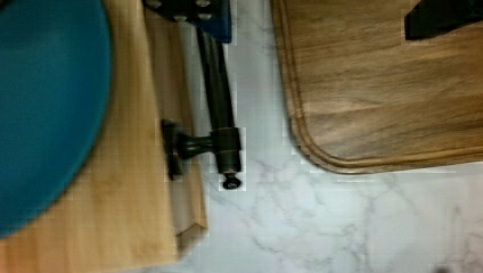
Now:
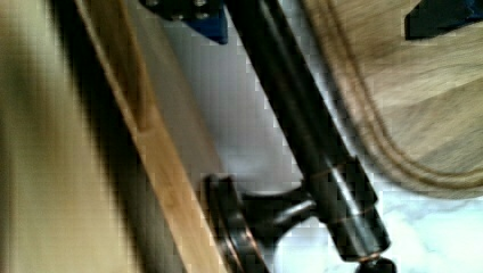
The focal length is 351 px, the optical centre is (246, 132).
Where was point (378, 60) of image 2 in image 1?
[311, 85]
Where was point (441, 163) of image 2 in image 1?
[332, 150]
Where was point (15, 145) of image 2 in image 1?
[122, 76]
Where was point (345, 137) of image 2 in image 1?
[284, 125]
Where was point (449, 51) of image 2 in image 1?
[352, 88]
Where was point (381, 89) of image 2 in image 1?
[308, 101]
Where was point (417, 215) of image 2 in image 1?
[317, 180]
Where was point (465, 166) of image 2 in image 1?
[345, 155]
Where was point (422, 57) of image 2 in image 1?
[336, 88]
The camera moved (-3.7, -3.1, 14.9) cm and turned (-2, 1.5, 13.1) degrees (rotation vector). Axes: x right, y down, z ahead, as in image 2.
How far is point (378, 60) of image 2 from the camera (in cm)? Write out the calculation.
In image 1: (311, 85)
Lens distortion: small
With the camera's turn undone = (311, 85) rotated by (2, -1.5, -13.1) degrees = (288, 60)
Shift in x = 288 - 378 = -90 px
Pixels from centre = 288 - 246 = 42 px
Depth = (focal length × move right - pixels from centre × move ahead) / shift = (351 × (-3.7) - 42 × 14.9) / (-90) = (-1298.7 - 625.8) / (-90) = -1924.5 / (-90) = 21.4 cm
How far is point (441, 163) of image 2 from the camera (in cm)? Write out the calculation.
In image 1: (332, 150)
Lens distortion: small
With the camera's turn undone = (332, 150) rotated by (2, -1.5, -13.1) degrees = (323, 119)
Shift in x = 323 - 441 = -118 px
Pixels from centre = 323 - 246 = 77 px
Depth = (focal length × move right - pixels from centre × move ahead) / shift = (351 × (-3.7) - 77 × 14.9) / (-118) = (-1298.7 - 1147.3) / (-118) = -2446 / (-118) = 20.7 cm
